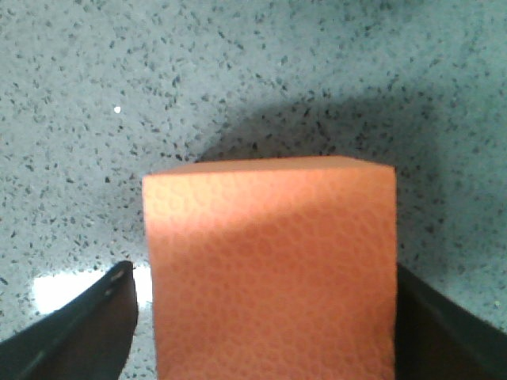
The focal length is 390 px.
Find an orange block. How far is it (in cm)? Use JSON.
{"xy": [273, 251], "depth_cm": 9.4}
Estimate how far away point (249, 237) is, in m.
0.093
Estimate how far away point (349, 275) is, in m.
0.094
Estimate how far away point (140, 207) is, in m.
0.156
